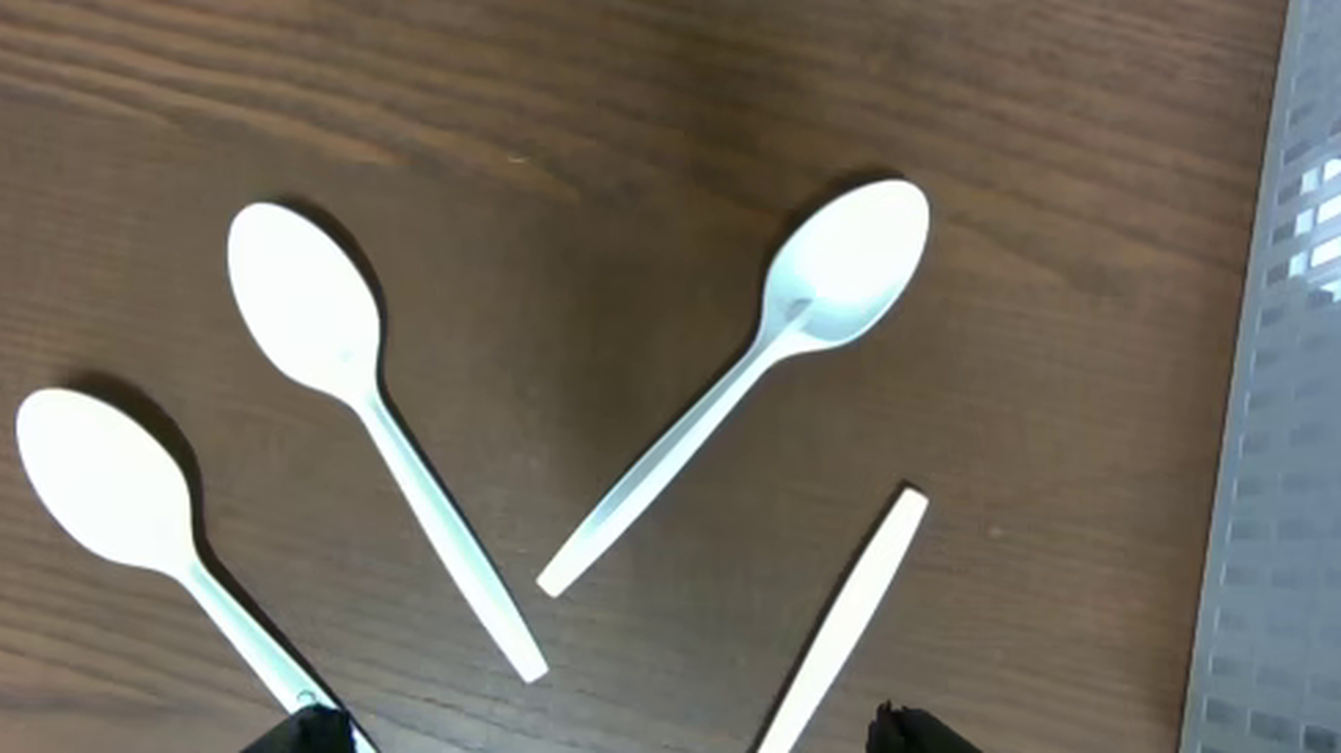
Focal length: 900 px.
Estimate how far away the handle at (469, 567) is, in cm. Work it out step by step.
Physical span ≈ 10.0 cm
Edge pixels: (370, 401), (535, 677)
Span in the image = √((535 - 370)² + (677 - 401)²) = 322 px
Distance = focal length · physical span / span in the image = 900 · 10.0 / 322 = 28.0 cm
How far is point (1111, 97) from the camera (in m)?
0.296
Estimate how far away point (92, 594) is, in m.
0.275
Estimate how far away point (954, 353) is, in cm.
28.6
